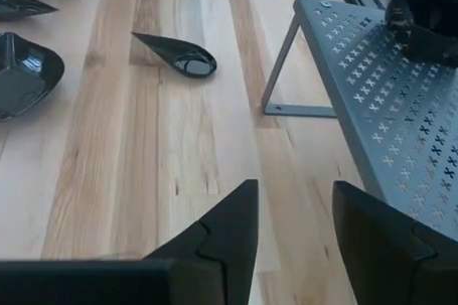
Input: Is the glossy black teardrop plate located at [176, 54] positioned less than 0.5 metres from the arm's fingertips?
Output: yes
